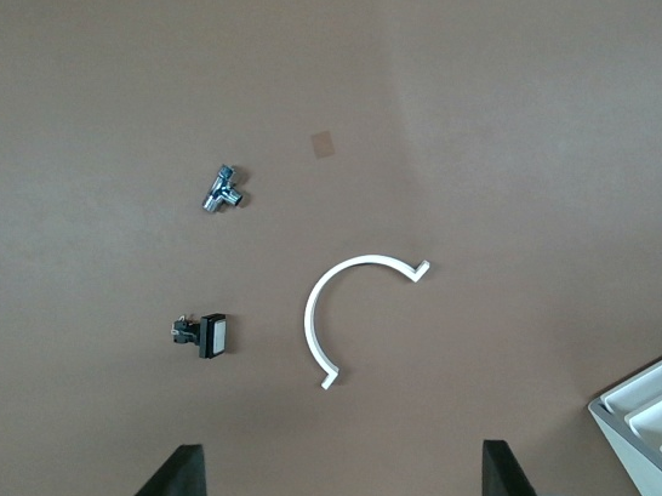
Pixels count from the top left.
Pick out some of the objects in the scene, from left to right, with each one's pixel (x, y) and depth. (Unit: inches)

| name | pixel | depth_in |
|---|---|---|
| black connector part | [209, 335] | 22.0 |
| metal tee fitting | [222, 191] | 22.0 |
| white curved plastic part | [414, 274] | 21.8 |

